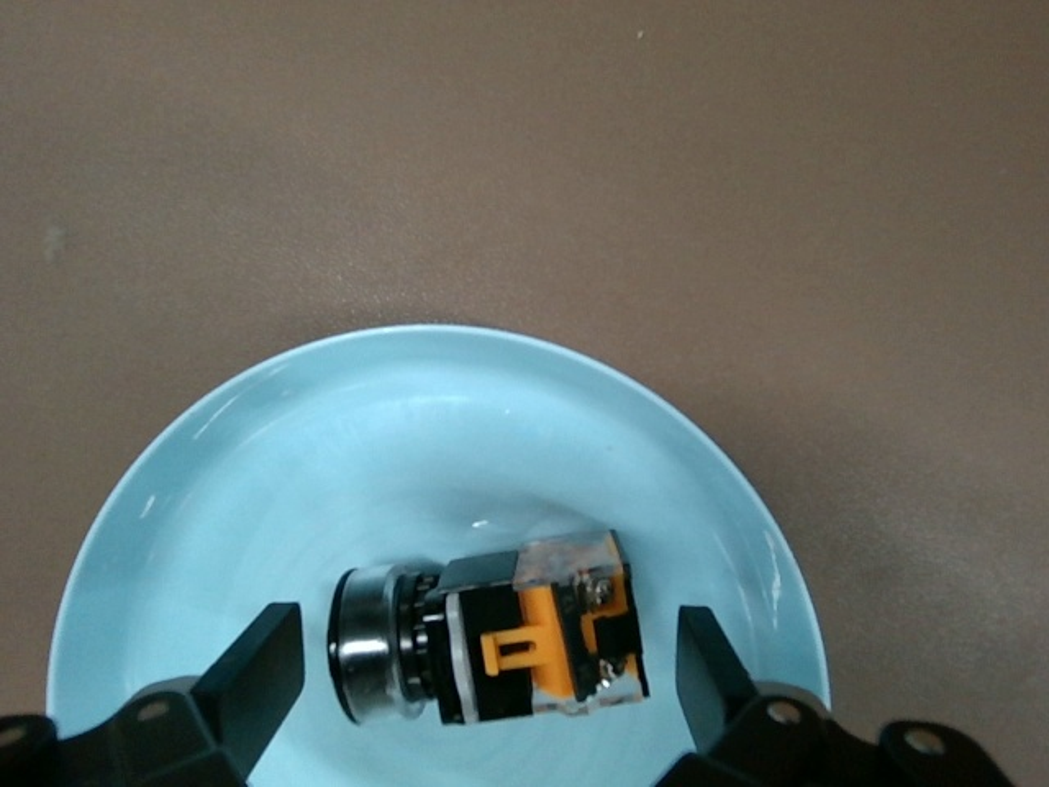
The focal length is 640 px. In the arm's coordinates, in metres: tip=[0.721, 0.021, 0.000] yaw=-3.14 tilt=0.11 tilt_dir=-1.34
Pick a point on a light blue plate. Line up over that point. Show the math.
Light blue plate: pixel (420, 441)
Spot straight below the gripper: (489, 640)
Gap right in the image ≈ -0.015 m
Gap up in the image ≈ 0.052 m
Image right, in the arm's axes = (cos(yaw), sin(yaw)) = (cos(-3.14), sin(-3.14)) = (-1.000, -0.002)
Image up, in the arm's axes = (-sin(yaw), cos(yaw)) = (0.002, -1.000)
Move = gap right * image right + gap up * image up = -0.015 * (-1.000, -0.002) + 0.052 * (0.002, -1.000) = (0.015, -0.052) m
New position = tip + move = (0.721, 0.021) + (0.015, -0.052) = (0.736, -0.031) m
Distance to move = sqrt(0.015^2 + (-0.052)^2) = 0.054 m
Lined up already (within 0.02 m)? 0.054 >= 0.02, so no
